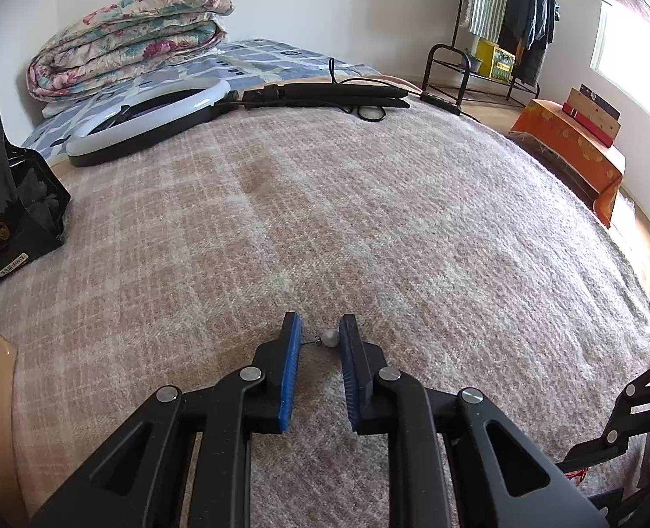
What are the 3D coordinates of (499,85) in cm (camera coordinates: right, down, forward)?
(173.8, -171.9, 184.8)

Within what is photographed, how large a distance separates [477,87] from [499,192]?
2454 millimetres

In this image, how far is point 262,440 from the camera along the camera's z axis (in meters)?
0.09

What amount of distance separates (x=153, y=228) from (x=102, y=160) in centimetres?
16.0

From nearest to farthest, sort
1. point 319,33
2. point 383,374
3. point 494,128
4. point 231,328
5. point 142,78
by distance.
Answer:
1. point 383,374
2. point 231,328
3. point 142,78
4. point 319,33
5. point 494,128

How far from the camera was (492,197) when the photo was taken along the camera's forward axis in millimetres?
205

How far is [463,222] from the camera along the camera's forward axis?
0.18 m

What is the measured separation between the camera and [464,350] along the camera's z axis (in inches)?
4.76

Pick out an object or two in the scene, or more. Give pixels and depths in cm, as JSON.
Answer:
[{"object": "blanket", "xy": [361, 220], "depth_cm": 17.2}]

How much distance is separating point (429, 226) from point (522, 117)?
62.57 inches

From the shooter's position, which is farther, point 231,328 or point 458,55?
point 458,55

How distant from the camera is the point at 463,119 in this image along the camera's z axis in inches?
13.28

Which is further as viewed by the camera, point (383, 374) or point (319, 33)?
point (319, 33)

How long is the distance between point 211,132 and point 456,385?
0.962 feet

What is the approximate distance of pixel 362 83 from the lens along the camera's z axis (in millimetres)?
365

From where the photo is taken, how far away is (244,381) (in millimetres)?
75

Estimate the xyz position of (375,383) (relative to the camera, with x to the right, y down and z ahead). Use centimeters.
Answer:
(1.5, 3.6, 7.7)

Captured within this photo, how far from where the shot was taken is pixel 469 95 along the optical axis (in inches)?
63.57
